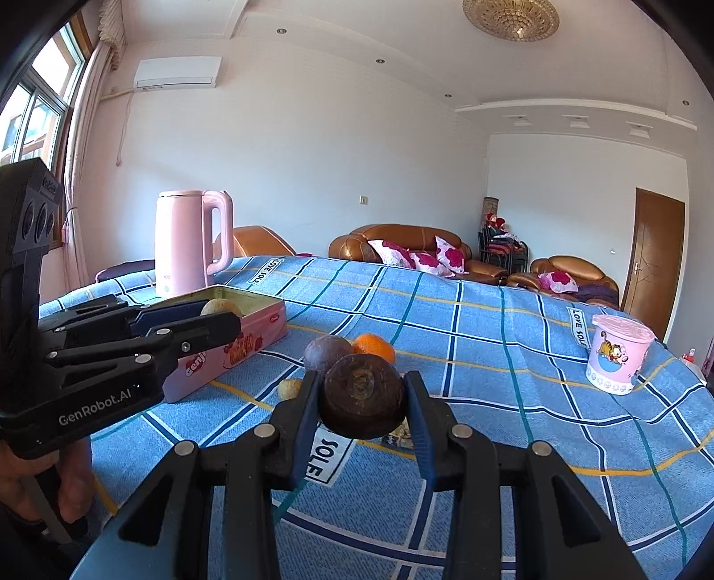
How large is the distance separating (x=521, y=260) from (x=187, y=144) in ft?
14.180

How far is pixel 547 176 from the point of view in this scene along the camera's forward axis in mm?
3099

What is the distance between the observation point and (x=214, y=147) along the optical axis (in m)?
1.831

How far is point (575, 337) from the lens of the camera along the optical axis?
0.350m

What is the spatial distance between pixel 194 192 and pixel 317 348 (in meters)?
0.419

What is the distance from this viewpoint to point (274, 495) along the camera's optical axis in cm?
13.1

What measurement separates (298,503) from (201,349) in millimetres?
105

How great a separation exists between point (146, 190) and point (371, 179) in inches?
90.65

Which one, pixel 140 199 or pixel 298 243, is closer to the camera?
pixel 140 199

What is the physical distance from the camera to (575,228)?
9.581 feet

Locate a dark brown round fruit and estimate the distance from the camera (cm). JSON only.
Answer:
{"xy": [364, 402], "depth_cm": 10.1}

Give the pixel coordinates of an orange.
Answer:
(375, 347)

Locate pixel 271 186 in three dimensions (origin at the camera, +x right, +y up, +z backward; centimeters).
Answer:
(-82.1, 111.0, -225.0)

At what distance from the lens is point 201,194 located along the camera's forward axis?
0.434m

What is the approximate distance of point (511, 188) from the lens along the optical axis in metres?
3.652

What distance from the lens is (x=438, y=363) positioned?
0.999 ft

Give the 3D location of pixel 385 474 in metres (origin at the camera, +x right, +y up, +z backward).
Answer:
(0.016, -0.111, -0.157)

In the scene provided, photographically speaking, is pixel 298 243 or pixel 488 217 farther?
pixel 488 217

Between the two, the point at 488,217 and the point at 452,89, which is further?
the point at 488,217

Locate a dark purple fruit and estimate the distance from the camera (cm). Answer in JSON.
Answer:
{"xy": [328, 353], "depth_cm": 24.0}
